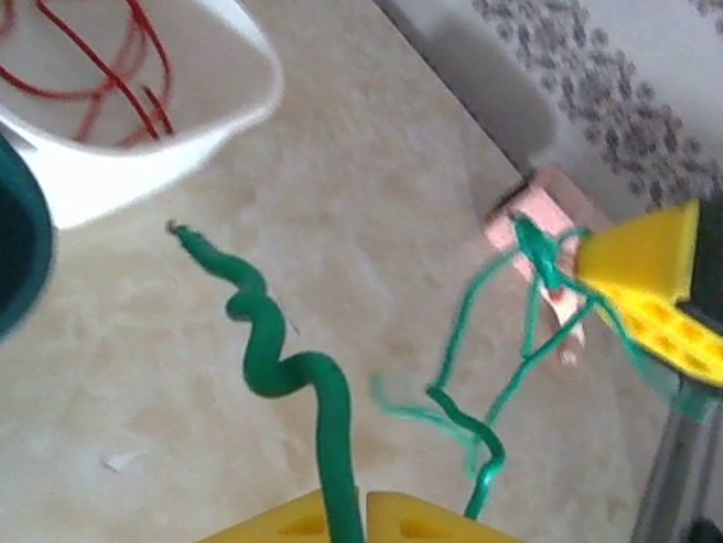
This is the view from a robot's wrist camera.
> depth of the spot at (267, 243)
0.377 meters
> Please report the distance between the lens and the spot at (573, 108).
0.647 meters
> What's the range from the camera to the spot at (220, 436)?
0.297 meters
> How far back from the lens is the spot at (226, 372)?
0.316 meters
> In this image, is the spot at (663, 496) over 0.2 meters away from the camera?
yep
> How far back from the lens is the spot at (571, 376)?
0.488 meters
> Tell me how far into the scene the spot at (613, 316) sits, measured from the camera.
0.252 meters
